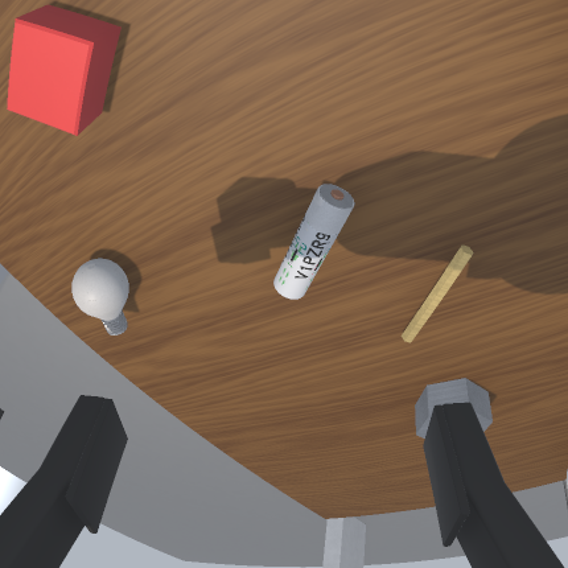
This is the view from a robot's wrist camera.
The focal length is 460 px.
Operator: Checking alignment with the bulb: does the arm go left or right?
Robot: left
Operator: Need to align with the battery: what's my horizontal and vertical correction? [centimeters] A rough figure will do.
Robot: 1 cm to the right, 2 cm up
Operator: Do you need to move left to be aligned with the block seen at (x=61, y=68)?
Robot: yes
